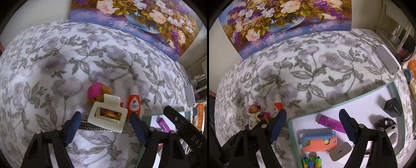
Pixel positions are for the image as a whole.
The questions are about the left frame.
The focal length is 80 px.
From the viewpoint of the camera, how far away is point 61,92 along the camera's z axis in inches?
5.68

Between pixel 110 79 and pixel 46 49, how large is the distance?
21.2cm

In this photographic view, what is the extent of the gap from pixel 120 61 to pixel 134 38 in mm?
168

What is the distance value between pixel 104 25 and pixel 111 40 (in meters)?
0.112

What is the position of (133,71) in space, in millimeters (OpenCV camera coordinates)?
(75, -51, 196)

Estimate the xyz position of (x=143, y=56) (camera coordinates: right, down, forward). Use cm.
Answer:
(13.0, -11.6, 22.8)

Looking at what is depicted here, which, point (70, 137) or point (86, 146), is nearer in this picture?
point (70, 137)

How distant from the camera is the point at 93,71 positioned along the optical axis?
0.170 m

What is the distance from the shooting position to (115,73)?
0.179 meters

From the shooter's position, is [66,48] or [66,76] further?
[66,48]

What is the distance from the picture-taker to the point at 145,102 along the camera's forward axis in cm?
17.6

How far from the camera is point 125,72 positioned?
18.5 centimetres

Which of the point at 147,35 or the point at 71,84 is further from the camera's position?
the point at 147,35

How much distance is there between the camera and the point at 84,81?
0.161 meters

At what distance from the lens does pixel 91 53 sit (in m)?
0.181

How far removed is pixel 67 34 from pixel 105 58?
0.167 meters

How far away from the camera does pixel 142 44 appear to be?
0.251 m

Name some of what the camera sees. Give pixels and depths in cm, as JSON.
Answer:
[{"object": "slim patterned barrette", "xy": [93, 127], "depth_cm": 12.0}, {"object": "orange stain-remover bottle", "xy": [133, 103], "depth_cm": 15.0}, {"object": "pink hat", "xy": [95, 93], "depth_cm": 12.4}]
